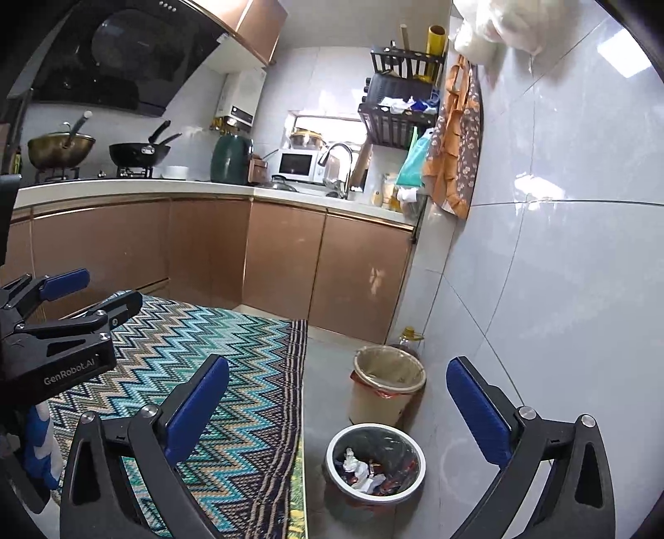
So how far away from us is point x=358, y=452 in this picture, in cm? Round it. 62 cm.
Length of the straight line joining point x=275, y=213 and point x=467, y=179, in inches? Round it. 38 in.
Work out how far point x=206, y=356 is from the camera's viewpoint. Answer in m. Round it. 0.46 m.
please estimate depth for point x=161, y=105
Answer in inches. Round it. 34 in.
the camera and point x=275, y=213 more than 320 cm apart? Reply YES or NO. NO.
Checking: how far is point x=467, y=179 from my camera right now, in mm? 771 mm.
